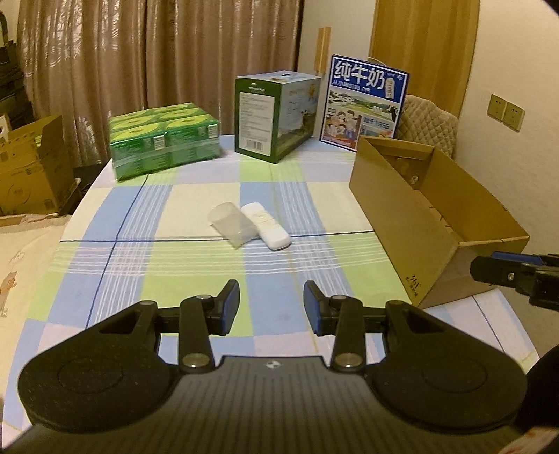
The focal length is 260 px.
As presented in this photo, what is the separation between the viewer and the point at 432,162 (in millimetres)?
538

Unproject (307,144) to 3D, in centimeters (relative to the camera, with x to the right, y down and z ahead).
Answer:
(10.4, -23.4, 75.6)

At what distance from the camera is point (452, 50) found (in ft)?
2.098

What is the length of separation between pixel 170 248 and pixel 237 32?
1352 mm

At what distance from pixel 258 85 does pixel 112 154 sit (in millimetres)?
358

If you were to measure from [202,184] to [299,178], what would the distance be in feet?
0.711

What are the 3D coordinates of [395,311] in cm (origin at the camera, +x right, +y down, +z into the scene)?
(4.6, 3.3, 8.6)

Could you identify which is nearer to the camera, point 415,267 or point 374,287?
point 415,267

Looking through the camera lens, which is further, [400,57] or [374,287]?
[400,57]

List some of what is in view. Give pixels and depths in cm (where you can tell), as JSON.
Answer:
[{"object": "clear plastic cup", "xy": [229, 221]}, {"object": "blue milk box", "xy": [365, 101], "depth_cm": 64.5}, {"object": "green-white box", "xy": [276, 115], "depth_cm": 55.7}, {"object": "white oblong case", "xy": [266, 231], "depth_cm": 42.0}]

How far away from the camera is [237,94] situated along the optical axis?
569 mm

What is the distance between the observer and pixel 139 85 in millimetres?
1219

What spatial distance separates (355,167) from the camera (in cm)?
53.7

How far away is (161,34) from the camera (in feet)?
3.427

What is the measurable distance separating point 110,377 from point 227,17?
5.194ft

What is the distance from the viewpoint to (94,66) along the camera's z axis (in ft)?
3.529

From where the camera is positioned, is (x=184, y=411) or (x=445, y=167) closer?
(x=184, y=411)

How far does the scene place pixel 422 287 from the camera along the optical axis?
12.23 inches
